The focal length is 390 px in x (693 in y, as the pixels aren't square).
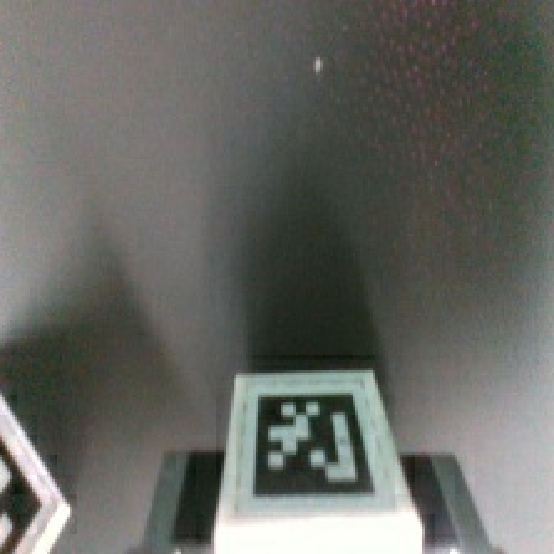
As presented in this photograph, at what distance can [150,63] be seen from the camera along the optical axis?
0.08 meters

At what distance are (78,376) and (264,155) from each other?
0.180 feet

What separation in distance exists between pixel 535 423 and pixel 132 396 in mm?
95

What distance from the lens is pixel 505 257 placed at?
0.280 ft

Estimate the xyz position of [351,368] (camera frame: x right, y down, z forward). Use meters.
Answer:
(0.017, 0.012, 0.092)

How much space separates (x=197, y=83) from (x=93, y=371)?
0.05 metres

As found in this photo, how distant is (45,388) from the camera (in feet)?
0.32

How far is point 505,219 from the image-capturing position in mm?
84

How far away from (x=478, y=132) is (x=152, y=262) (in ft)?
0.24

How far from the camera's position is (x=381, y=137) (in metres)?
0.08

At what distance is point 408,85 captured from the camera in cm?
8.1

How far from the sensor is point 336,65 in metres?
0.08

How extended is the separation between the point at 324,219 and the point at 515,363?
47 millimetres

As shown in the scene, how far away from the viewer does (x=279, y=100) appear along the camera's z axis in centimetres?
8.3

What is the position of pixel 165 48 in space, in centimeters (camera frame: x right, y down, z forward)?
(-2.3, -2.7, 8.2)

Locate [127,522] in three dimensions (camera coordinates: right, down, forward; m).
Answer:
(-0.038, 0.036, 0.102)

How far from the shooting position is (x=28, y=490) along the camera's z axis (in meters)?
0.10

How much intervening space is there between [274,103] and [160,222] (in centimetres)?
3.0
